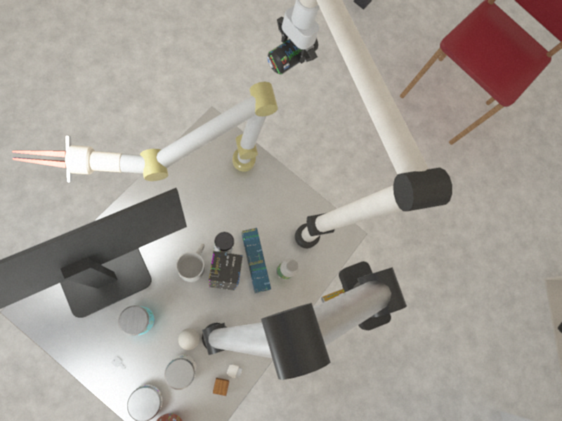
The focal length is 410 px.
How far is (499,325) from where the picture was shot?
2.071m

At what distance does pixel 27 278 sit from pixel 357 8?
2312mm

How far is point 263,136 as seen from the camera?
2128 millimetres

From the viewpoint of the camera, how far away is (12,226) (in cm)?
181.9

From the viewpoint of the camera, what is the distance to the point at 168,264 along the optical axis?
3.863ft

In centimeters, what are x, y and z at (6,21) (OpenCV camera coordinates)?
(-137.7, -95.0, 206.2)

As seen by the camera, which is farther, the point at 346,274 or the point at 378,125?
the point at 346,274

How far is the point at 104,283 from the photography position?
3.578ft

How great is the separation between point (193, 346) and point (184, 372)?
8.8cm

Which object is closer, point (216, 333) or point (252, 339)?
point (252, 339)

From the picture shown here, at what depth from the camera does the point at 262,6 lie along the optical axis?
7.660ft

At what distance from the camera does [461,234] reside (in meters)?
2.170

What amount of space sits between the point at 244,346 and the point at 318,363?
0.705ft

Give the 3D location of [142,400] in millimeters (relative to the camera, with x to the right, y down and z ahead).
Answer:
(-354, 484, 1047)

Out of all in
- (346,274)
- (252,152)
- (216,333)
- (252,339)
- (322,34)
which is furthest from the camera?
(322,34)

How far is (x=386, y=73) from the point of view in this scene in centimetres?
235.6

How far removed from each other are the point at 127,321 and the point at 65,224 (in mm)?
1048

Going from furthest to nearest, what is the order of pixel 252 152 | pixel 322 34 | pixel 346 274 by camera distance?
pixel 322 34, pixel 252 152, pixel 346 274

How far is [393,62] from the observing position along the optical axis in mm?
2383

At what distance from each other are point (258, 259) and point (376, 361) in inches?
42.05

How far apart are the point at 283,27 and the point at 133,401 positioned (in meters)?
1.011

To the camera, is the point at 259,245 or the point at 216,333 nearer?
the point at 216,333

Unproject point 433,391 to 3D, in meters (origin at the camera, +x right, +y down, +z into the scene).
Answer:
(0.716, 0.854, 1.933)
